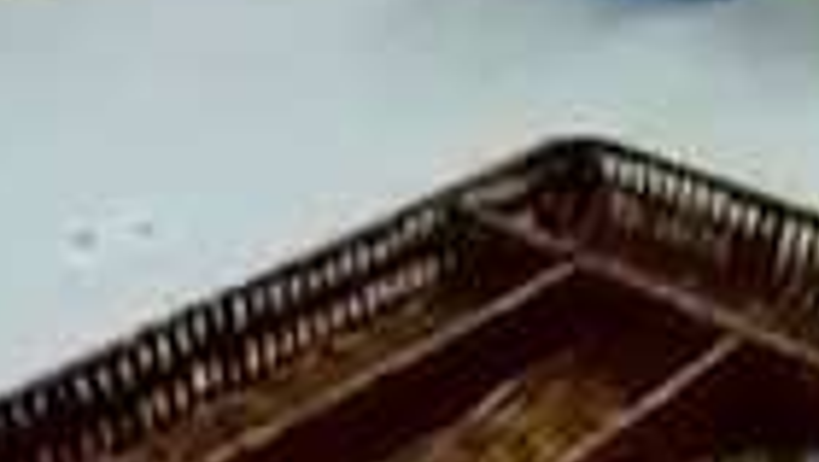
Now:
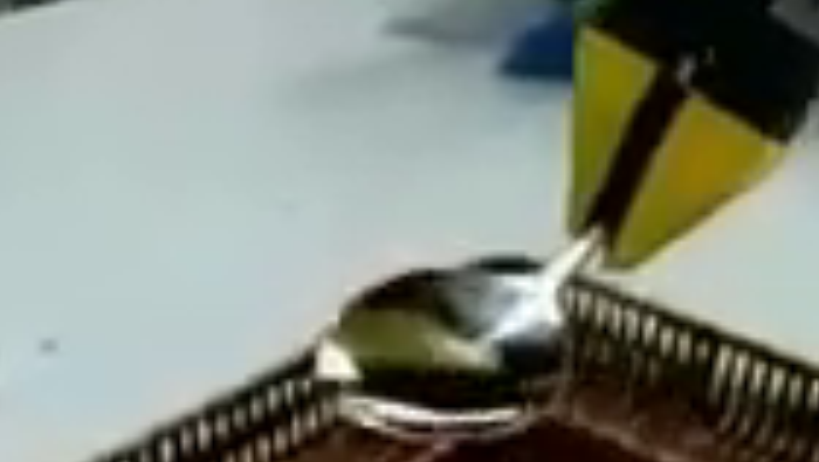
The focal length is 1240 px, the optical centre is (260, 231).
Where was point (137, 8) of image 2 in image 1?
out of view
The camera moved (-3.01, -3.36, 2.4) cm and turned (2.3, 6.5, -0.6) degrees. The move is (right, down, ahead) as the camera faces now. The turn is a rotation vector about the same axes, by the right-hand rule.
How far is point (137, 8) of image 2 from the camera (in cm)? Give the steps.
Same point in image 1: out of view, so can't triangulate
Depth ≈ 124.2 cm
